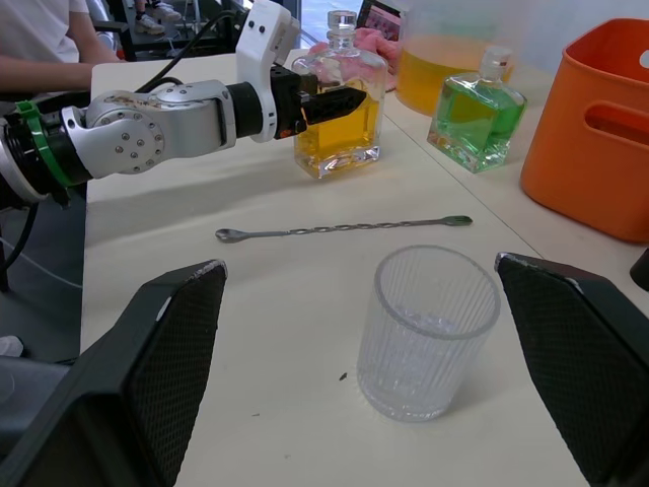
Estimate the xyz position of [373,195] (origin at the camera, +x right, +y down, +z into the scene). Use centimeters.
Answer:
(5.2, -4.6, 43.3)

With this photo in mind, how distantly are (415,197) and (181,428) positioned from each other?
0.393 meters

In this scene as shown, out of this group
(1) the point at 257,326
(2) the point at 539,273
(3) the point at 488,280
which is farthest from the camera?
(1) the point at 257,326

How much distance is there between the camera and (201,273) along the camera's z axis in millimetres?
83

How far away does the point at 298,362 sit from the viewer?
27.8 centimetres

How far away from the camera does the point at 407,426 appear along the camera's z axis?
0.820ft

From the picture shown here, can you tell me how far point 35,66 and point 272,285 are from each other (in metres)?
0.900

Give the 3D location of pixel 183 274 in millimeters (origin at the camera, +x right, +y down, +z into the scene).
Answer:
(-29, 7, 80)

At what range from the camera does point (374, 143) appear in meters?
0.469

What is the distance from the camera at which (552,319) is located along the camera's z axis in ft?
0.262

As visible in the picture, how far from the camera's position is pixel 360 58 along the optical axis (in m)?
0.406

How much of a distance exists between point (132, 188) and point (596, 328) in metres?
0.424

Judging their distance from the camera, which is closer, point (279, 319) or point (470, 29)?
point (279, 319)

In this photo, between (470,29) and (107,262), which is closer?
(107,262)

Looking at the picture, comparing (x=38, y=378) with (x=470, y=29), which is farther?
(x=470, y=29)

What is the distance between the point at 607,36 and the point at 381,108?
0.301 metres

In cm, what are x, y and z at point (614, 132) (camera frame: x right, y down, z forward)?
(26.1, -9.5, 35.9)

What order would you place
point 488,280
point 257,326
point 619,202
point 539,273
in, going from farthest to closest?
1. point 619,202
2. point 257,326
3. point 488,280
4. point 539,273

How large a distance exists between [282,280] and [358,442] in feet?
0.459

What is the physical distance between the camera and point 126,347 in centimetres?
6.1

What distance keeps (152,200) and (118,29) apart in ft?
3.604

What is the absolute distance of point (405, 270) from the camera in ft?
0.796

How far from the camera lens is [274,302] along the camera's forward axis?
0.315m
